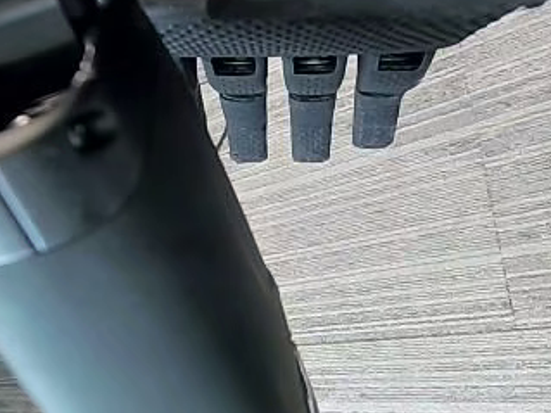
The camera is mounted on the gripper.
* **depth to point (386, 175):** 29 inches
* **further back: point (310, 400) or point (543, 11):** point (543, 11)
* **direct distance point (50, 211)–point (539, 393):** 26 inches
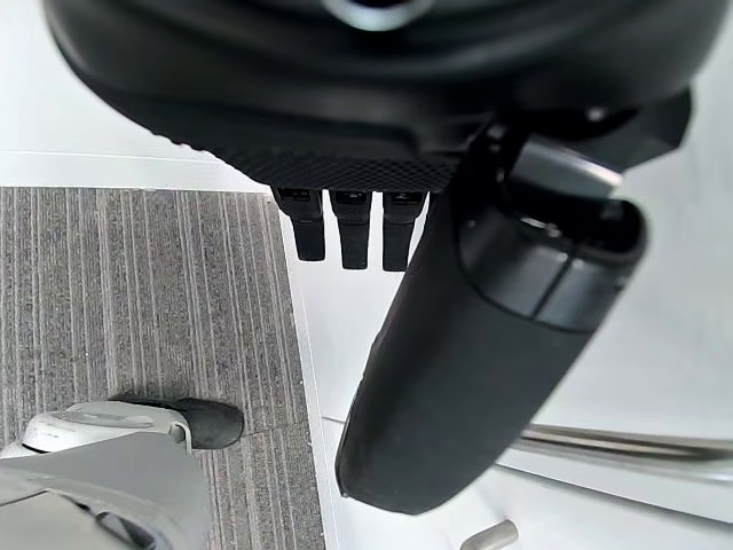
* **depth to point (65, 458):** 7 inches
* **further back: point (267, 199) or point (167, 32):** point (267, 199)
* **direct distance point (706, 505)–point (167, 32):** 6 inches
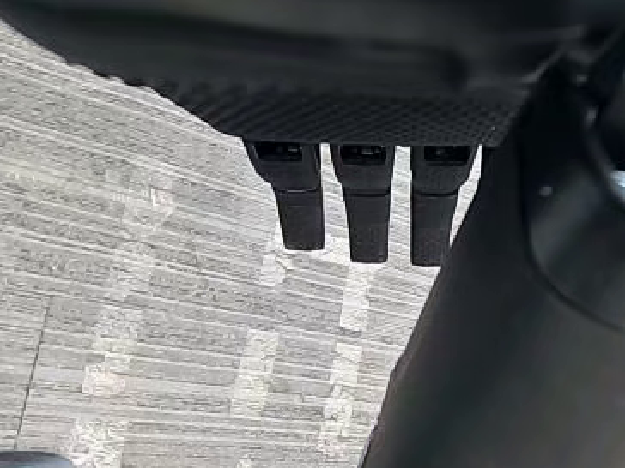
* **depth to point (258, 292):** 26 inches
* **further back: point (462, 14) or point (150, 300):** point (150, 300)
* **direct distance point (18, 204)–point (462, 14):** 25 inches
